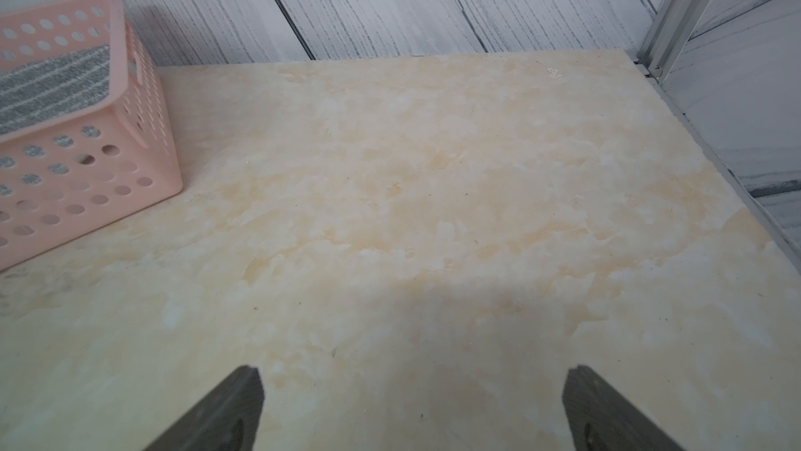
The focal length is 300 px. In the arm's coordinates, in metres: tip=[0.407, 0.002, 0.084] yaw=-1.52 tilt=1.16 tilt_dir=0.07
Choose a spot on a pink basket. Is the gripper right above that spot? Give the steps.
Pink basket: at (90, 164)
Spot straight below the gripper: (430, 401)
Offset right in the picture ≈ -0.234 m
Offset up in the picture ≈ 0.125 m
Picture right, in the arm's axes = (cos(yaw), sin(yaw)) = (cos(-1.52), sin(-1.52)) = (0.051, -0.999)
Picture up, in the arm's axes = (-sin(yaw), cos(yaw)) = (0.999, 0.051)
Move = offset right · picture right + offset up · picture up = -0.234 · (0.051, -0.999) + 0.125 · (0.999, 0.051) = (0.113, 0.240) m
Goal = tip + move = (0.407, 0.002) + (0.113, 0.240) = (0.520, 0.242) m
Distance to move = √(0.113² + 0.240²) = 0.265 m
Lined up (within 0.02 m)? 0.265 ≥ 0.02, so no
